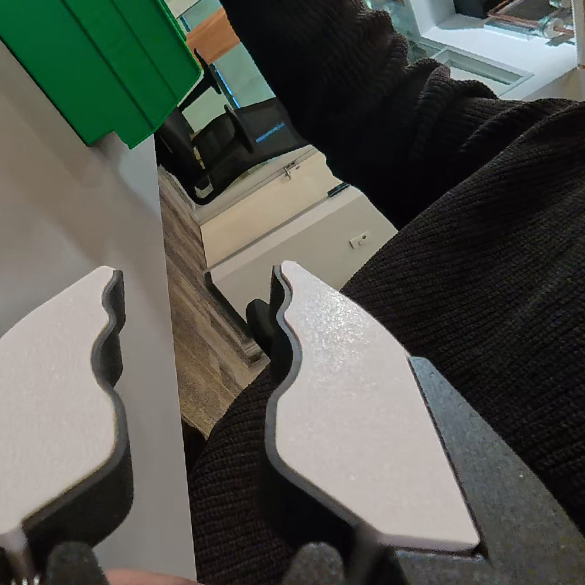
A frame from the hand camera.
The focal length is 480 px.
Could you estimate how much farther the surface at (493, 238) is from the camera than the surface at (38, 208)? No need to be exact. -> 14 centimeters
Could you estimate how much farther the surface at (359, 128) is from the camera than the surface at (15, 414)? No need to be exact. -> 39 centimeters
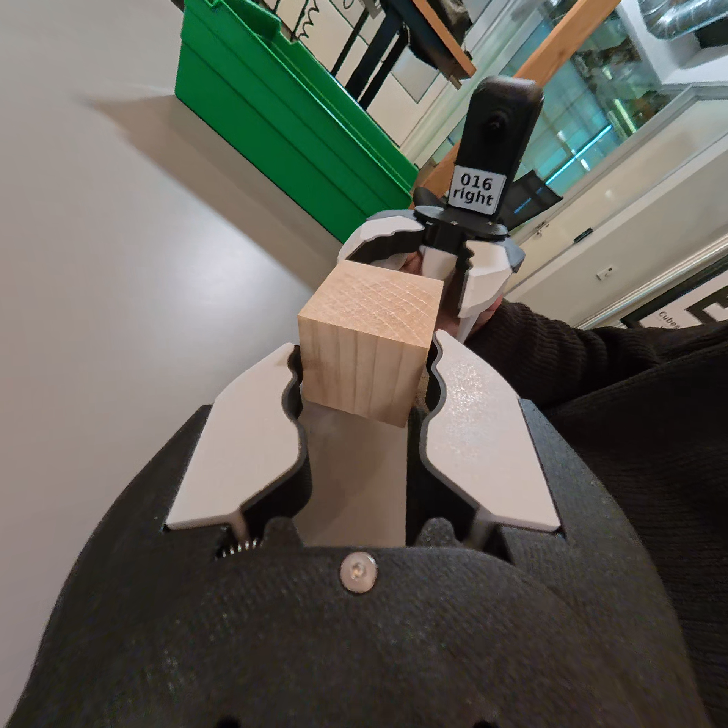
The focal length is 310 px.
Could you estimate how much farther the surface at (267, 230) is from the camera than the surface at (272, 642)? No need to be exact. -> 27 centimeters
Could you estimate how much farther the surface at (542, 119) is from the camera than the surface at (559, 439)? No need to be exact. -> 439 centimeters
